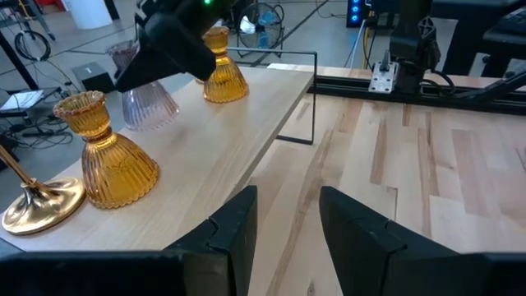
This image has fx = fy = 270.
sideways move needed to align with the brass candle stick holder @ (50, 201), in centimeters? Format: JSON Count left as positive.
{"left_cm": 20.4}
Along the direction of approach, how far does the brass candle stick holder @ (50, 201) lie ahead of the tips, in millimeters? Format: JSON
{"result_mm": 110}
